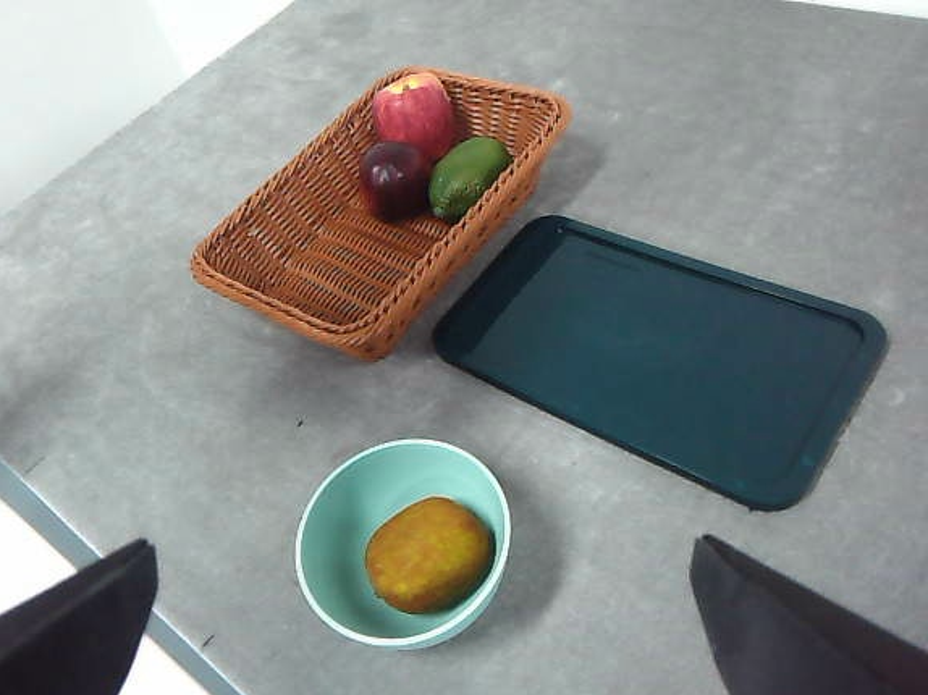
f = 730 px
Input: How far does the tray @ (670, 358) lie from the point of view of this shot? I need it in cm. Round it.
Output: I'd estimate 49 centimeters.
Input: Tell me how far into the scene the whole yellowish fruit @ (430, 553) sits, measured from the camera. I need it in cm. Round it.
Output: About 39 centimeters.
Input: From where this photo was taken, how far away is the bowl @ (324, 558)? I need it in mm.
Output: 413 millimeters or so.
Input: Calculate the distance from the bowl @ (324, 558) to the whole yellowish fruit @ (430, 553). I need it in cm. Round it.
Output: It's about 6 centimeters.
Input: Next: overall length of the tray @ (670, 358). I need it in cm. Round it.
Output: Approximately 27 centimeters.
